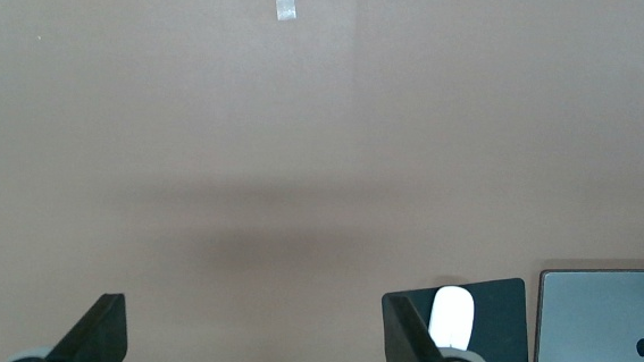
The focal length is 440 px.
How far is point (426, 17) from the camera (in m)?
0.580
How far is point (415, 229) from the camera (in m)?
0.617
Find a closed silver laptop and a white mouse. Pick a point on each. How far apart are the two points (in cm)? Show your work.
Closed silver laptop: pixel (593, 331), depth ≈ 62.9 cm
White mouse: pixel (453, 317), depth ≈ 61.5 cm
Difference across the image ≈ 20.9 cm
Depth difference = 62.9 - 61.5 = 1.4 cm
Straight-line distance = sqrt(difference across the image^2 + depth difference^2) = sqrt(20.9^2 + 1.4^2) = 20.9 cm
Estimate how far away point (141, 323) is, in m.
0.631
